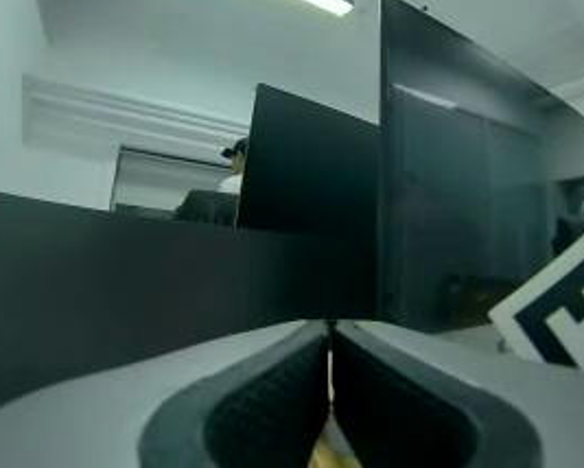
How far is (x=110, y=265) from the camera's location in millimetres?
273

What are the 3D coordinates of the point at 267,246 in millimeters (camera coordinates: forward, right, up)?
(348, -25, -13)

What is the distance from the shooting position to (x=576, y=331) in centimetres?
9.9

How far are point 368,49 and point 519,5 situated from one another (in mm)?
1784

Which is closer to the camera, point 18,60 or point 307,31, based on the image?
point 18,60

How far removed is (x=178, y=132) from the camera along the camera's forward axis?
3.14 metres

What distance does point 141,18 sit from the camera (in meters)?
2.78

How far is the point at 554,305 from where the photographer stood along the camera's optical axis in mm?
107

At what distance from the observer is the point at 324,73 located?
380.4 cm

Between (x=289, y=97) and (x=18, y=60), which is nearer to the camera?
(x=289, y=97)

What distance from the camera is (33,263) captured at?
24.1 cm

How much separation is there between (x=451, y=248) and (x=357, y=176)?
0.27m

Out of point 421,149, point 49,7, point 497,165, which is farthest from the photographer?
point 49,7

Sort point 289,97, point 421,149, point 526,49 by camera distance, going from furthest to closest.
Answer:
point 526,49 → point 289,97 → point 421,149

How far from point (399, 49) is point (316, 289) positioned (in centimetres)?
26.7

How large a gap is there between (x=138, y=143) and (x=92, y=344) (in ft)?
10.71

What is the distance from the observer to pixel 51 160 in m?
2.67

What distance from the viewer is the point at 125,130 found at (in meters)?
2.96

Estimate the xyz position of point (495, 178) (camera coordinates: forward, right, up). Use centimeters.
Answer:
(30.5, 21.2, 5.0)

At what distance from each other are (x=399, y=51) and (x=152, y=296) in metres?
0.30

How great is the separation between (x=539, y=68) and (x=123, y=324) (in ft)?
16.72

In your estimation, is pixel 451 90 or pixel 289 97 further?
pixel 289 97

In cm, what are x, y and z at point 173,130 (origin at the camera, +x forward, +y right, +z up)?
(310.3, -119.7, 99.6)
